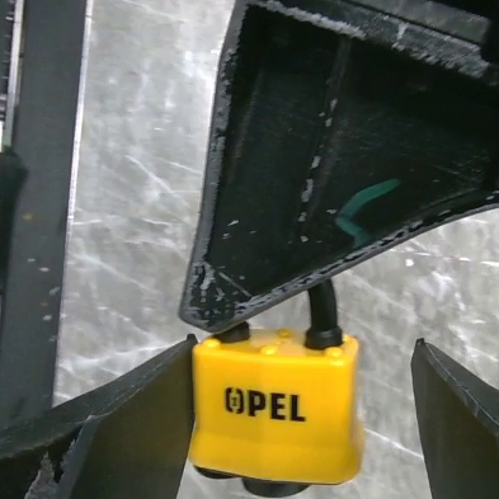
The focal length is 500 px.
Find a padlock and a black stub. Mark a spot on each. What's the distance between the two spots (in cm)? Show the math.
Padlock: pixel (274, 390), depth ~ 12.8 cm
Black stub: pixel (259, 488), depth ~ 13.5 cm
Gap across the image ~ 2.8 cm
Depth gap = 13.5 - 12.8 = 0.7 cm
Straight-line distance = sqrt(gap across the image**2 + depth gap**2) = sqrt(2.8**2 + 0.7**2) = 2.9 cm
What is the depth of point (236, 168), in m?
0.115
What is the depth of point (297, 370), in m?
0.126
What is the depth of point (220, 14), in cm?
35.4
